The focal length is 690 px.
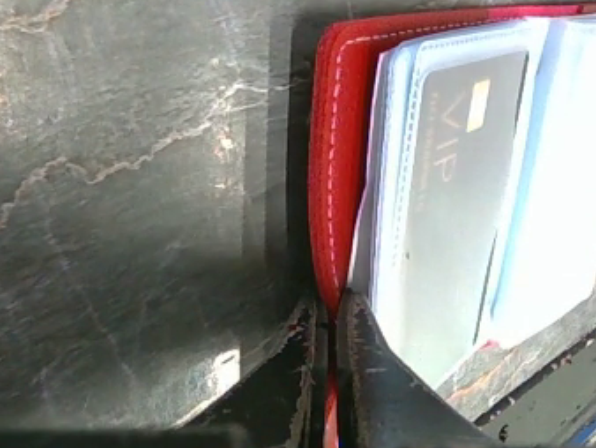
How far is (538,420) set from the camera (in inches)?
10.98

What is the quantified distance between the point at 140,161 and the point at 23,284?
0.026 m

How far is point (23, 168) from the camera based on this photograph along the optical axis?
0.100m

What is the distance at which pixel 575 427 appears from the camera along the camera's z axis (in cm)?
31.9

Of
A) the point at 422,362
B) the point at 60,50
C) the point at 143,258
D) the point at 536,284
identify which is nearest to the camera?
the point at 60,50

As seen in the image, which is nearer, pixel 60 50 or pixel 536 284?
pixel 60 50

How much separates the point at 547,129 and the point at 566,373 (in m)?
0.146

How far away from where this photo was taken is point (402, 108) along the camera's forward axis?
0.130m

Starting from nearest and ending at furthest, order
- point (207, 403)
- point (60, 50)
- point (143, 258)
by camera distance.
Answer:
point (60, 50) → point (143, 258) → point (207, 403)

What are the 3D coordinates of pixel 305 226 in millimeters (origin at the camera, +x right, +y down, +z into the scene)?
(2, 0, 144)

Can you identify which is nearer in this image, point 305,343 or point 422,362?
point 305,343

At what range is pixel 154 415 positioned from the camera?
0.437ft

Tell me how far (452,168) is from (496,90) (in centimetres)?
2.1

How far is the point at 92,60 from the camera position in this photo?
101 millimetres

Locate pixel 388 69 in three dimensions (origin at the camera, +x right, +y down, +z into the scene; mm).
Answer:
(17, -28, 125)

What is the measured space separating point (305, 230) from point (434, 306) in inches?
1.66

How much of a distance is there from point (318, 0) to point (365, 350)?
2.49 inches

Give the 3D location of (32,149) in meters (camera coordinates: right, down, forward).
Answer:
(-0.037, -0.011, 0.100)

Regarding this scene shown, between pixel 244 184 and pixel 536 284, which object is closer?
pixel 244 184

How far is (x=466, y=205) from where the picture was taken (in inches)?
6.35

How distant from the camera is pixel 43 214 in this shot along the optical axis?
104 millimetres

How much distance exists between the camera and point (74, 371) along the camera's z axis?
0.385 feet
